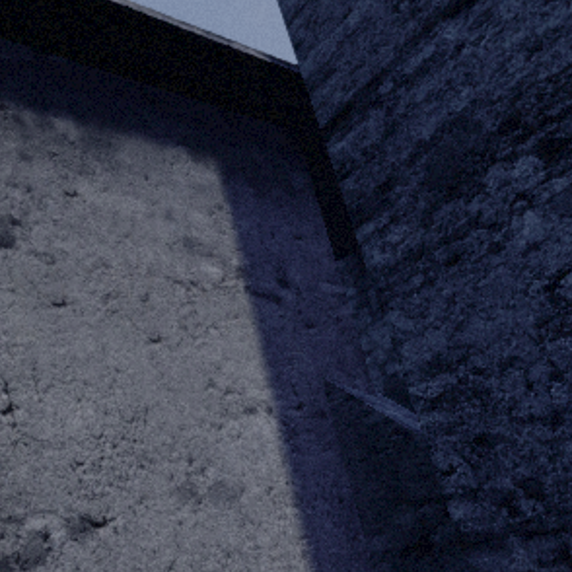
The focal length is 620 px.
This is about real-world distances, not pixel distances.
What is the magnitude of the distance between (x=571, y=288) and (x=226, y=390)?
5.95ft

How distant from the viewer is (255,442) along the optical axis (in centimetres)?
357

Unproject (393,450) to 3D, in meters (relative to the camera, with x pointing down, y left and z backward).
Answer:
(0.95, -0.60, -3.82)

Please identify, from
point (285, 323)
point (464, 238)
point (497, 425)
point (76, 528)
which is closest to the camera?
point (76, 528)

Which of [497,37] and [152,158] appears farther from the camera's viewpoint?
[152,158]

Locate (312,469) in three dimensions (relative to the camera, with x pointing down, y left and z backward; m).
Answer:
(1.06, -0.13, -3.75)

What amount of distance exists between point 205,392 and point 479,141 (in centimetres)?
193

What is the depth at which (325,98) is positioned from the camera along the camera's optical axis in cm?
399

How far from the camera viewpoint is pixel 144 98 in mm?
4239

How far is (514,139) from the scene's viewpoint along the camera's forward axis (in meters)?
3.04

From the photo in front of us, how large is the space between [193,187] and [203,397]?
4.84ft

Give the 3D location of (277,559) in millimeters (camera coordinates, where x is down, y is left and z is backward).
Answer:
(1408, 70, -3331)

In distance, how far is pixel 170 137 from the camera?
4.23 m

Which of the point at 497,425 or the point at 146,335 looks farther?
the point at 146,335

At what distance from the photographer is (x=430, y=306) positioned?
329cm

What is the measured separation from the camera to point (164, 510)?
9.91 feet

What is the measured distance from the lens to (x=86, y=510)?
276 cm

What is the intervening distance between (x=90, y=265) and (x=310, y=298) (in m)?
1.66

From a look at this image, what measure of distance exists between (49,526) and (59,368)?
719mm

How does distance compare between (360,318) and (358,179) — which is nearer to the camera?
(358,179)

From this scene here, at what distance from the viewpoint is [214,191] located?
14.0ft

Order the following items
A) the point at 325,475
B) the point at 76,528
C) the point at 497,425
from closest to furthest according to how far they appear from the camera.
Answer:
the point at 76,528, the point at 497,425, the point at 325,475

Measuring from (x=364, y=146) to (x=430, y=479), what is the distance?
1.92 meters
